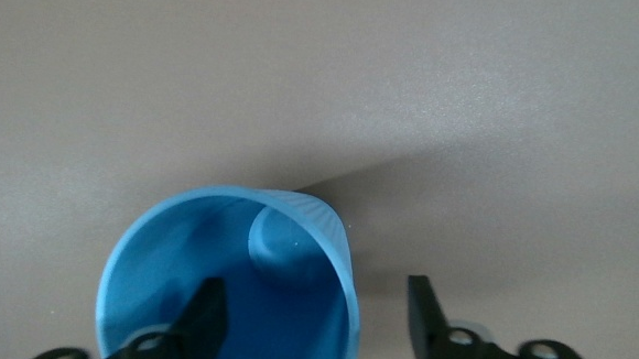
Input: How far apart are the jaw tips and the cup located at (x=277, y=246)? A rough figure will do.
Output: 8 cm.
